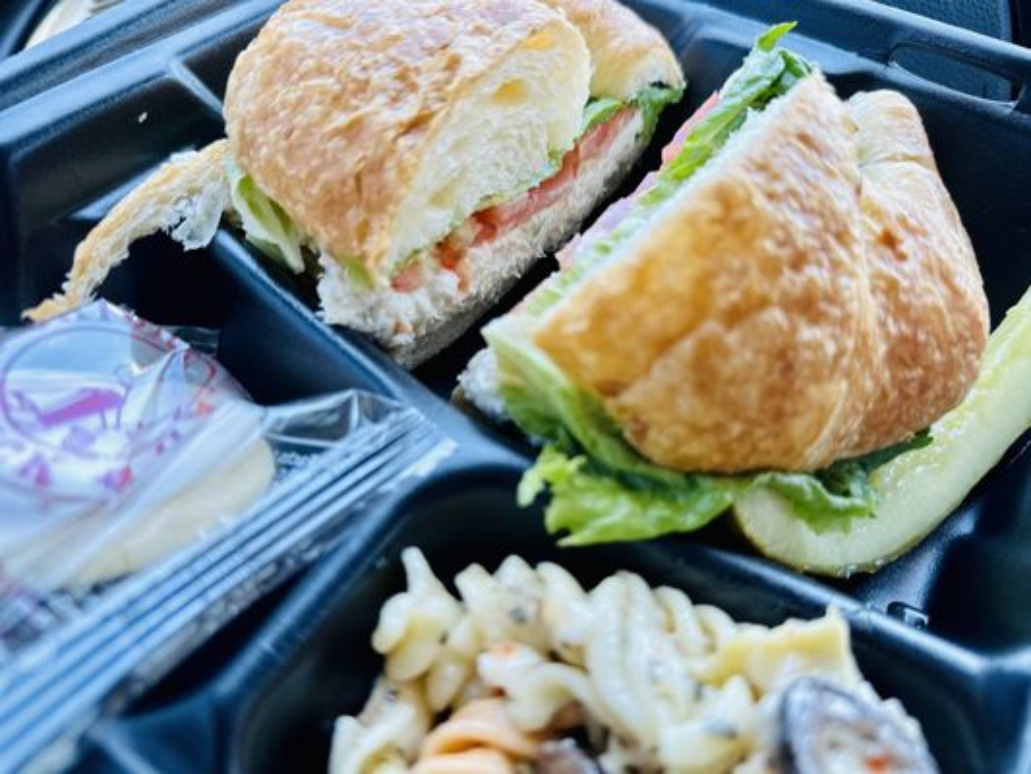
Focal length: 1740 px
open gripper how much for the croissant sandwich at pixel (747, 316)? [cm]
7.4
Estimate how far from the lens the croissant sandwich at pixel (747, 316) is. [cm]
31.9
